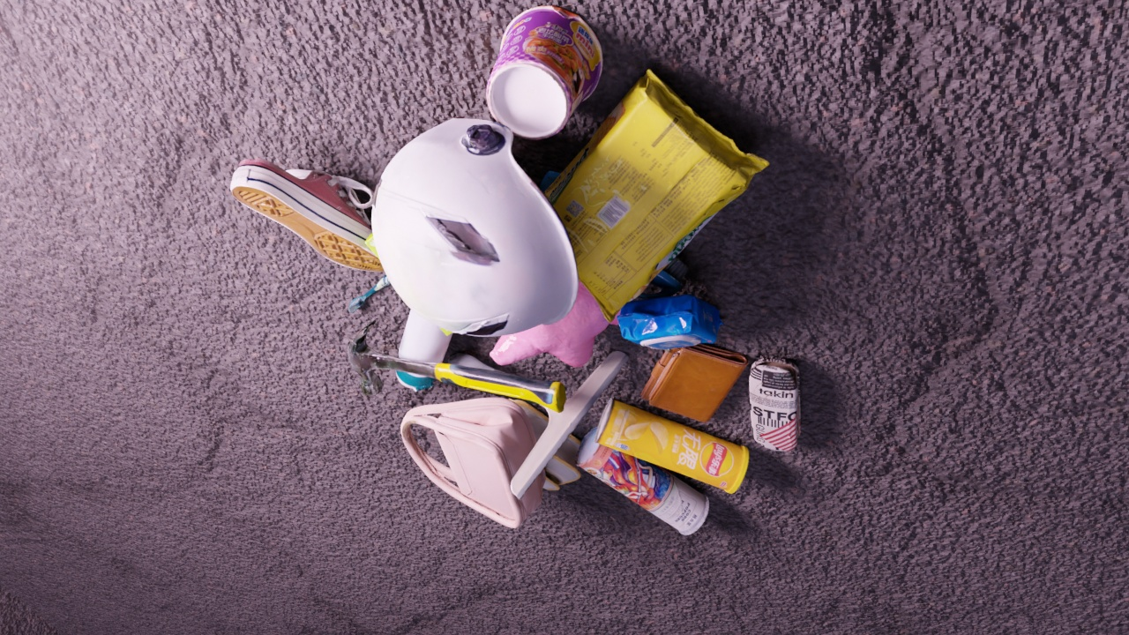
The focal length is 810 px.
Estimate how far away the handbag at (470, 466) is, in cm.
121.0
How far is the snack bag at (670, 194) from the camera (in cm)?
85.4
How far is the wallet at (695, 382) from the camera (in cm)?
109.2
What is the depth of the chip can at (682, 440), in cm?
116.6
